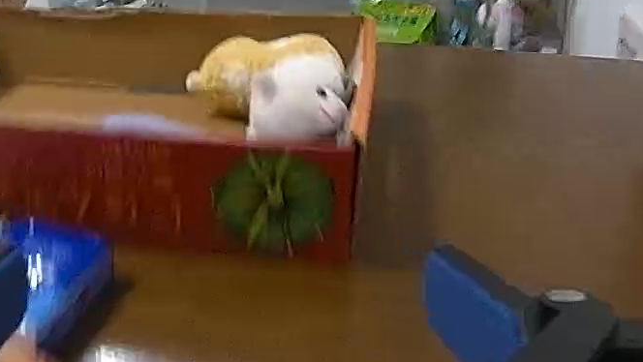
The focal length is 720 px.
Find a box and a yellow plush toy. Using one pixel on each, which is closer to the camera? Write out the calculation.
Box: at (30, 97), depth ≈ 56.7 cm
Yellow plush toy: at (229, 71), depth ≈ 50.0 cm
Depths: 50.0 < 56.7
Answer: yellow plush toy
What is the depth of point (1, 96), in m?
0.569
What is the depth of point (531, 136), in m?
0.479
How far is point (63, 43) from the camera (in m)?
0.574
